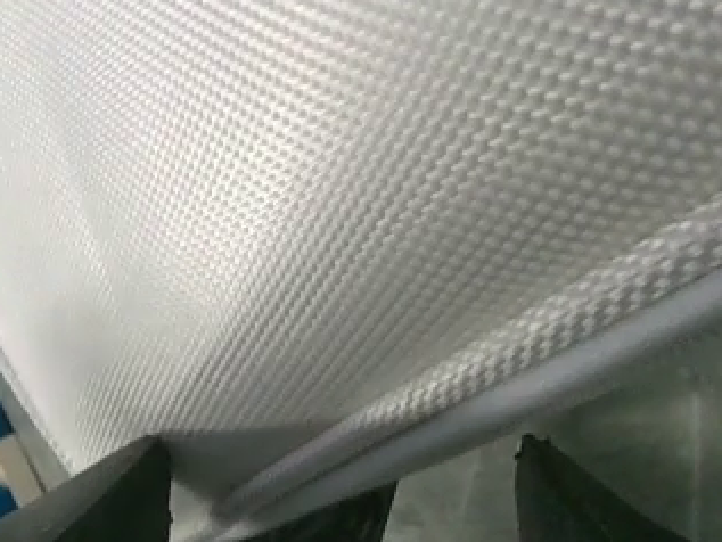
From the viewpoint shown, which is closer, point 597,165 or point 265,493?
point 597,165

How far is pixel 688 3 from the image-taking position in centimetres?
7.5

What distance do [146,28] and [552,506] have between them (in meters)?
0.081

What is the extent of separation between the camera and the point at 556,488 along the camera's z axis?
0.113 metres

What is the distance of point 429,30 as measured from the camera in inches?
3.53

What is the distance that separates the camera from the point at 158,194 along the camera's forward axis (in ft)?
0.418

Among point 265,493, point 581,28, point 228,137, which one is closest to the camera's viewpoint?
point 581,28

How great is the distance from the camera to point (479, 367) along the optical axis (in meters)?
0.104

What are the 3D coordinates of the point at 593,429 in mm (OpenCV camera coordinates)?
(53, 37, 203)

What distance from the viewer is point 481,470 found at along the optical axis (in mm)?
241

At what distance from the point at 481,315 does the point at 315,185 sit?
0.025 m

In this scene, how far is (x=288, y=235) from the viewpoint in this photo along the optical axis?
0.365 ft

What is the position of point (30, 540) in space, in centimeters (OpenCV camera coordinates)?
(-3.5, 2.9, 9.3)

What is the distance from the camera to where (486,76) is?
8.7 centimetres

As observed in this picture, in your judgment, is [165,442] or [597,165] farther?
[165,442]

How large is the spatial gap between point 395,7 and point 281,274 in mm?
38

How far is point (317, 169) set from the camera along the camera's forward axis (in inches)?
4.13

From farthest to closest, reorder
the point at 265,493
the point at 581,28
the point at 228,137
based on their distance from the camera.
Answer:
the point at 265,493
the point at 228,137
the point at 581,28

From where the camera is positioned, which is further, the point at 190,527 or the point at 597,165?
the point at 190,527

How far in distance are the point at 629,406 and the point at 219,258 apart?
10.9cm

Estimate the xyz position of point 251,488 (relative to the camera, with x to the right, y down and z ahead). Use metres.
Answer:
(-0.017, 0.034, 0.139)

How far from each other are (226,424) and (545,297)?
60mm
